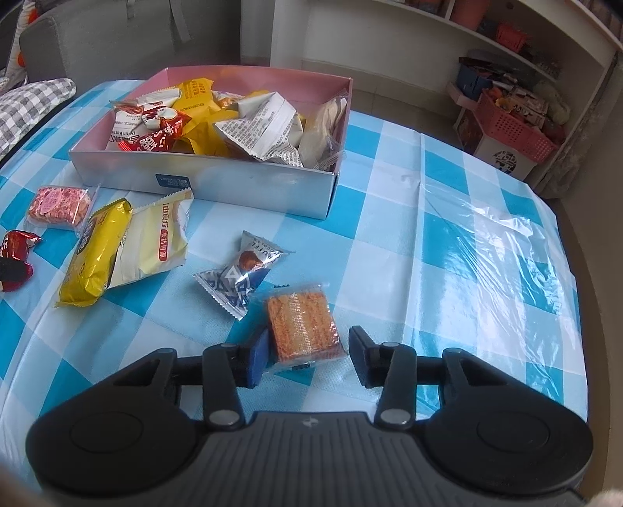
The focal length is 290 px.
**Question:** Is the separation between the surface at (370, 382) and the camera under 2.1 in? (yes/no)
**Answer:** No.

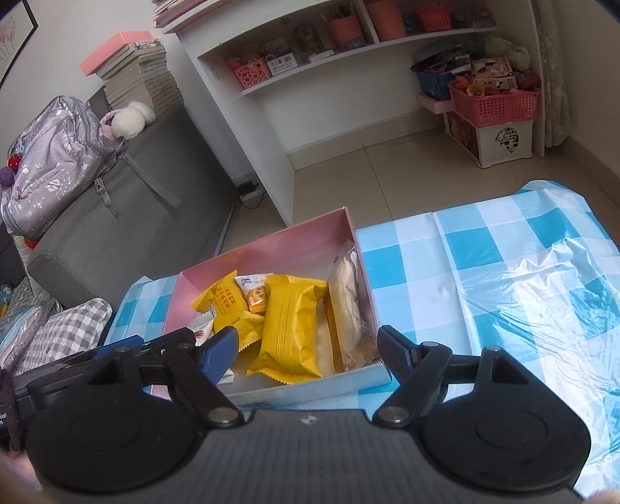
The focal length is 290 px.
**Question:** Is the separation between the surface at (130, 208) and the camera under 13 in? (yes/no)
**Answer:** No.

